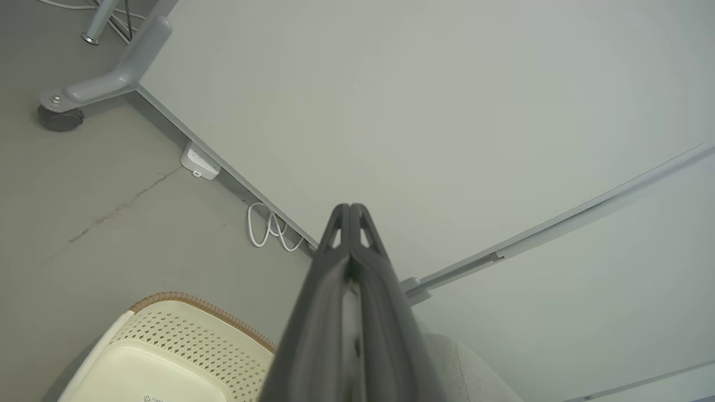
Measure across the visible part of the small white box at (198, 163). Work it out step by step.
Physical size ≈ 9.8 cm
Opposite edges: (184, 151), (214, 177)
Size in the image = √((214 − 184)² + (177 − 151)²) = 40 px
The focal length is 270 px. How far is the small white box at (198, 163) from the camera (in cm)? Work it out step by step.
Distance = focal length × physical size / size in the image = 270 × 9.8 / 40 = 66.2 cm
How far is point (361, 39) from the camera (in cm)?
55.2
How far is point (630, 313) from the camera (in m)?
0.963
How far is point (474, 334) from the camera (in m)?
1.067
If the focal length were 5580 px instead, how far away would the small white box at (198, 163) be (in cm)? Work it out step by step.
Distance = focal length × physical size / size in the image = 5580 × 9.8 / 40 = 1367.1 cm
